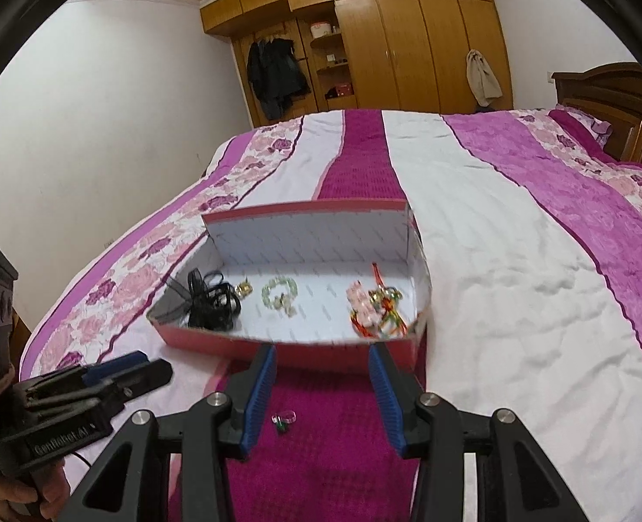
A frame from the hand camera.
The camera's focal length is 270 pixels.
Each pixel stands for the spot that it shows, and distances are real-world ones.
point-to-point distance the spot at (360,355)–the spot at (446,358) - 7.6 cm.
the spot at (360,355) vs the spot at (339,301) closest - The spot at (360,355).
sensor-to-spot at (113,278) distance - 44.1 cm.
